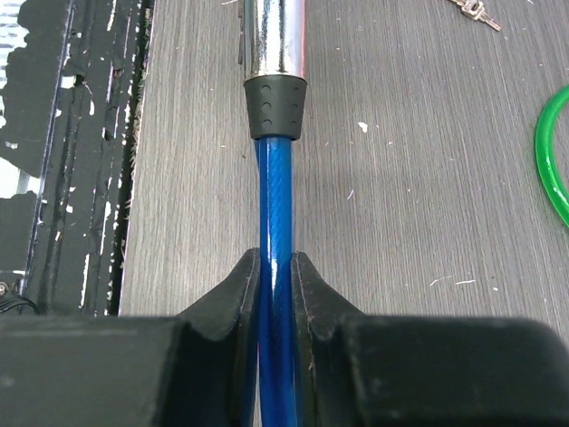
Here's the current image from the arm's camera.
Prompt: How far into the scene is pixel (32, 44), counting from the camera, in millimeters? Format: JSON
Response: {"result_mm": 306}

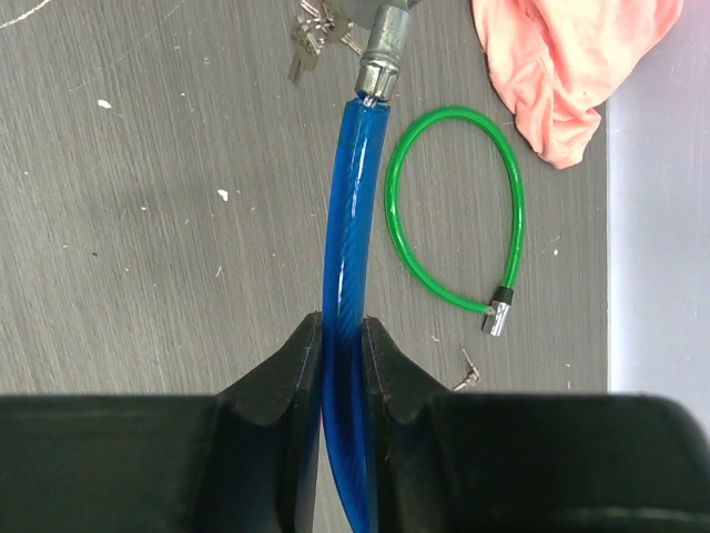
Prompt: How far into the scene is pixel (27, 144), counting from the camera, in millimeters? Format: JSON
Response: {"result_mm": 302}

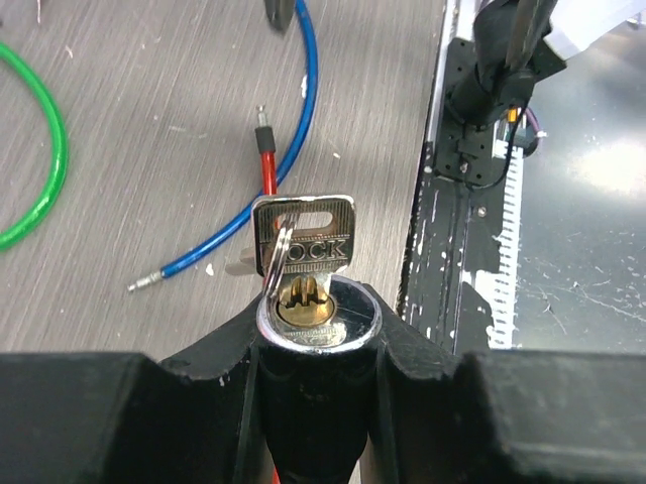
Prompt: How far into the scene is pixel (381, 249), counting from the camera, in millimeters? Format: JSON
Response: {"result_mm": 427}

